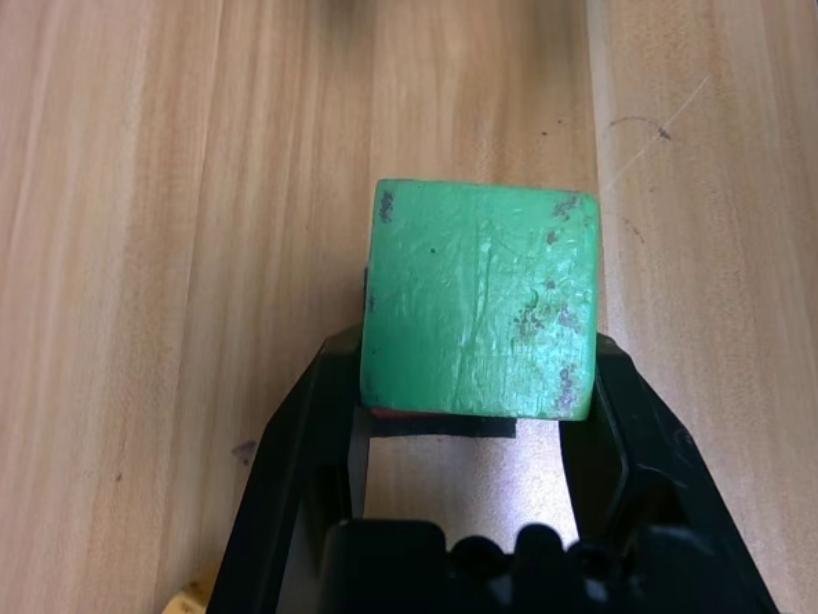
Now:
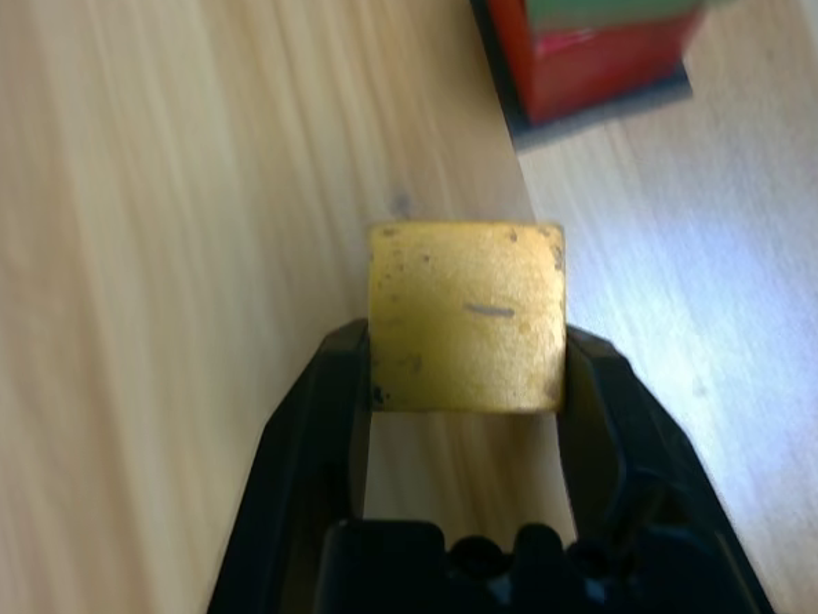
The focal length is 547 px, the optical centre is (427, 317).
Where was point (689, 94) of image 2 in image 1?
[513, 438]
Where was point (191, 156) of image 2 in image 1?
[68, 333]
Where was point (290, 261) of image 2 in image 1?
[124, 469]
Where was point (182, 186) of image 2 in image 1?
[48, 359]
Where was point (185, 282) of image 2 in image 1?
[12, 455]
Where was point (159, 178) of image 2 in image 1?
[28, 343]
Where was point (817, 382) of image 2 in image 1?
out of view
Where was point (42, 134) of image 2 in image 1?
out of view
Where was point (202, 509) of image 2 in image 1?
out of view
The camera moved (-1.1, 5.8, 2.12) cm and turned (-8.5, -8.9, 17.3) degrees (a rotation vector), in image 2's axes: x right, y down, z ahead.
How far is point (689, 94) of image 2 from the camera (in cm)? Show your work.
In image 1: (513, 438)
Lens distortion: small
Corrected for the turn = (513, 438) rotated by (8.5, 8.9, -17.3) degrees = (621, 315)
Parallax in y = 315 - 94 = 221 px
Pixels from centre = 315 - 317 = -2 px
Depth = (focal length · move down - pixels from centre · move ahead) / parallax = (547 · 5.8 - (-2) · 2.12) / 221 = (3172.6 - (-4.24)) / 221 = 3176.84 / 221 = 14.4 cm
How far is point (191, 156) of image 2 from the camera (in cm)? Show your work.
In image 1: (68, 333)
Lens distortion: small
Corrected for the turn = (68, 333) rotated by (8.5, 8.9, -17.3) degrees = (187, 340)
Parallax in y = 340 - 156 = 184 px
Pixels from centre = 340 - 317 = 23 px
Depth = (focal length · move down - pixels from centre · move ahead) / parallax = (547 · 5.8 - 23 · 2.12) / 184 = (3172.6 - 48.76) / 184 = 3123.84 / 184 = 17.0 cm
